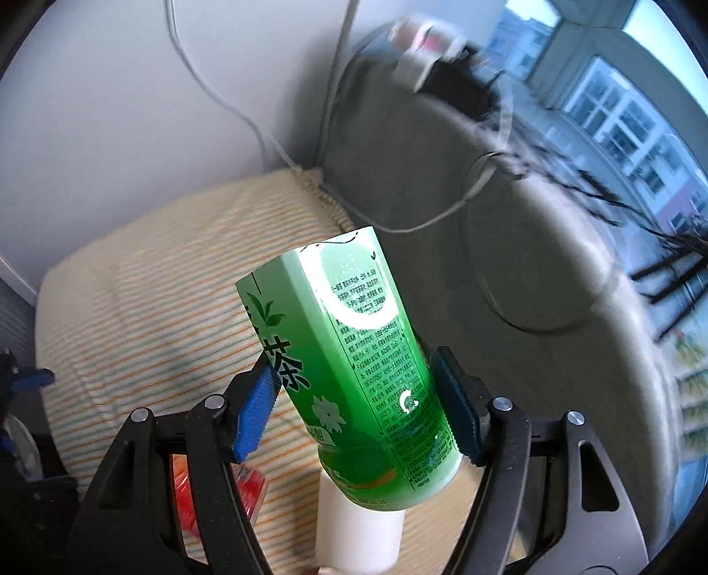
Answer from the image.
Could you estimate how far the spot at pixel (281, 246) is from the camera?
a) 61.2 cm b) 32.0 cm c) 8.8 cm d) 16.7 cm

b

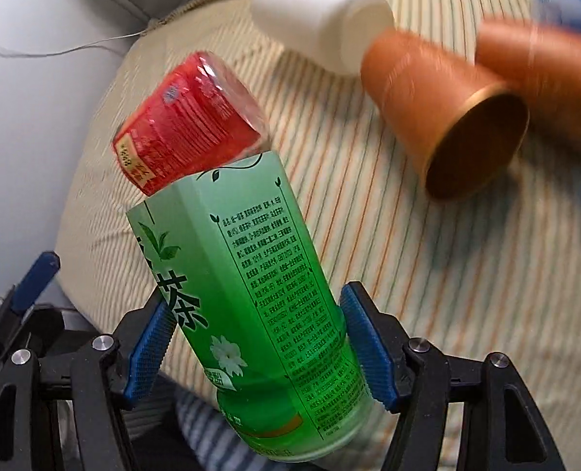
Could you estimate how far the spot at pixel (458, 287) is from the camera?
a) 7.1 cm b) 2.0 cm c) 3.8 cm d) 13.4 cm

d

